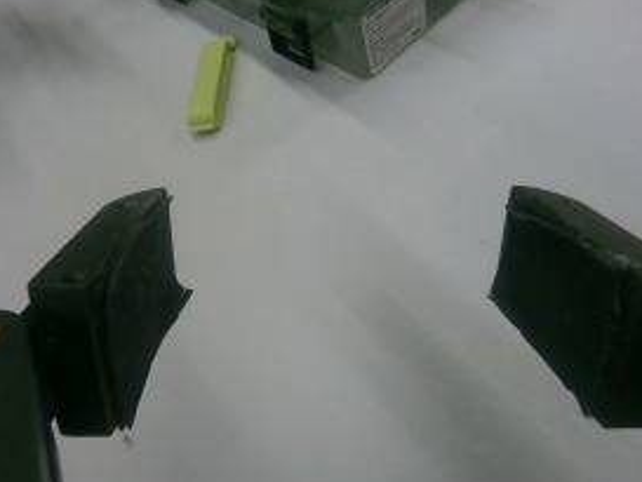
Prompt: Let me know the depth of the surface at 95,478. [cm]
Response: 15.4cm

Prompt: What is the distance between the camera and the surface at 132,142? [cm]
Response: 23.9cm

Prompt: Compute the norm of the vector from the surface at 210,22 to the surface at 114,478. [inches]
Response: 9.1in

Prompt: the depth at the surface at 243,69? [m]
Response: 0.248m

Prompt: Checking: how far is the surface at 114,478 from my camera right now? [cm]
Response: 15.2cm

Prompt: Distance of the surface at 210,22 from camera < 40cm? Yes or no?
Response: yes

